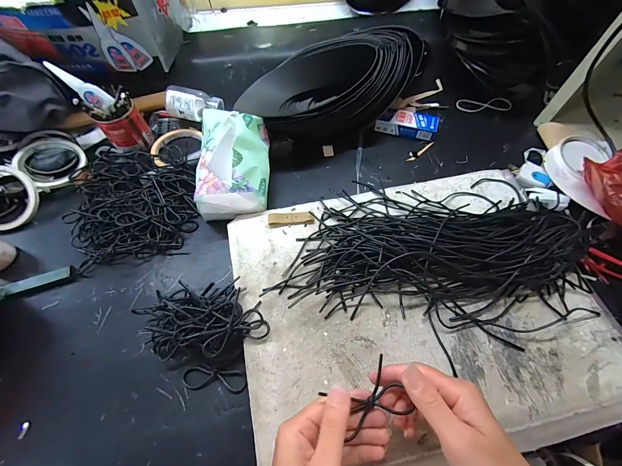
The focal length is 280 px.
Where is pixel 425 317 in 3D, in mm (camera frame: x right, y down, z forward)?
(128, 94, 312)

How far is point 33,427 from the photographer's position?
28.6cm

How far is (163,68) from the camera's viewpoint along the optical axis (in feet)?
1.507

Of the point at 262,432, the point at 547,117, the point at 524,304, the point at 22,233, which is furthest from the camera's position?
the point at 547,117

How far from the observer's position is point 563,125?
1.595 feet

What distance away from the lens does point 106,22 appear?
15.48 inches

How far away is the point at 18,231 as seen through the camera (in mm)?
404

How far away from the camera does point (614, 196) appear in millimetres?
347

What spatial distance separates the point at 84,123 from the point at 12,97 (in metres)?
0.110

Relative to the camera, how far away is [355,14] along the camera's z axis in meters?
0.572

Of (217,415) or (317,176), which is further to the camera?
(317,176)

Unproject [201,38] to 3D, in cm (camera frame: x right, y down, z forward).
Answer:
(-21.2, -37.6, 53.9)

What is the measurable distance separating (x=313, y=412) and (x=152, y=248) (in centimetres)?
29.5

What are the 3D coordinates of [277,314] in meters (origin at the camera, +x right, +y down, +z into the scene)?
(-0.038, 0.093, 0.315)

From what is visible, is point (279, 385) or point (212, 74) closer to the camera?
point (279, 385)

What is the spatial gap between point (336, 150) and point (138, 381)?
0.426m

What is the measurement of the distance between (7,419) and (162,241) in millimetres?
232

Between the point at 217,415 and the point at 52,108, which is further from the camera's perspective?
the point at 52,108

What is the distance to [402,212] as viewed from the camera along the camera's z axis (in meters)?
0.380

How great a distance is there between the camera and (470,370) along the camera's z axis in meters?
0.286

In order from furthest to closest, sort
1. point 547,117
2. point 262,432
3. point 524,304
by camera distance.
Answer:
point 547,117 > point 524,304 > point 262,432

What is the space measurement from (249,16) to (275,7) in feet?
0.200

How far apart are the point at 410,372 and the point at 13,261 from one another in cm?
51.0
